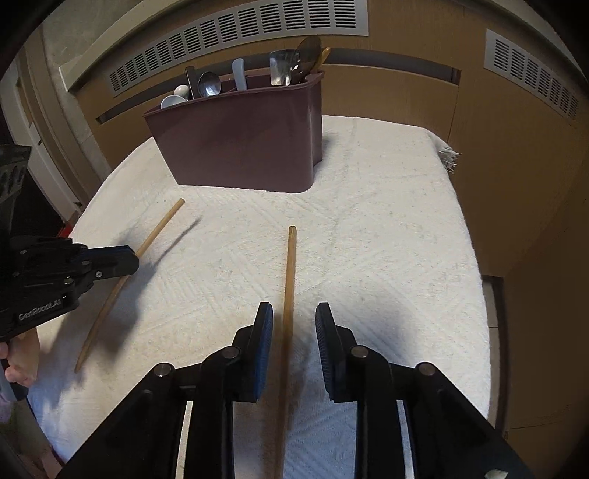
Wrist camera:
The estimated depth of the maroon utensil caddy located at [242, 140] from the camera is 7.0 inches.
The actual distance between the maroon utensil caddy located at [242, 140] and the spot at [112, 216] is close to 9.0 inches.
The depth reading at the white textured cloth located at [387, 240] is 6.7 inches.
